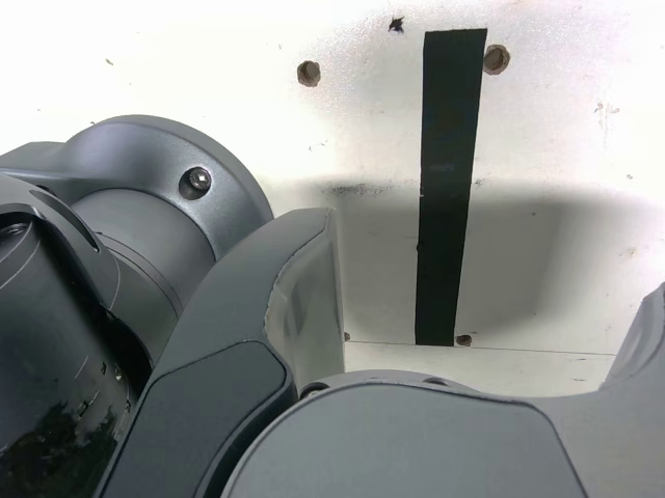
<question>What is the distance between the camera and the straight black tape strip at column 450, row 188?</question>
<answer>16.4 cm</answer>
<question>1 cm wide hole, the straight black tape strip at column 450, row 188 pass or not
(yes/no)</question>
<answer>No</answer>
